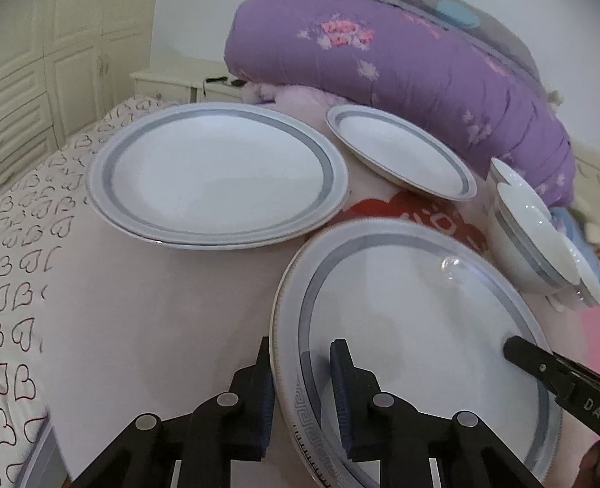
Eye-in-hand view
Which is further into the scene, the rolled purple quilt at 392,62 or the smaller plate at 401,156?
I think the rolled purple quilt.
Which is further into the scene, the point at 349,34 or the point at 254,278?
I think the point at 349,34.
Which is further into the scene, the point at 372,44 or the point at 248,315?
I think the point at 372,44.
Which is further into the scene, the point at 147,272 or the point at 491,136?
I think the point at 491,136.
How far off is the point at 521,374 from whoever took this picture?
The point at 521,374 sits about 14.2 centimetres away.
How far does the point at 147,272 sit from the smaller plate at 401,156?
roughly 30.8 centimetres
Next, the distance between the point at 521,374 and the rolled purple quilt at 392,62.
Close to 46.8 centimetres.
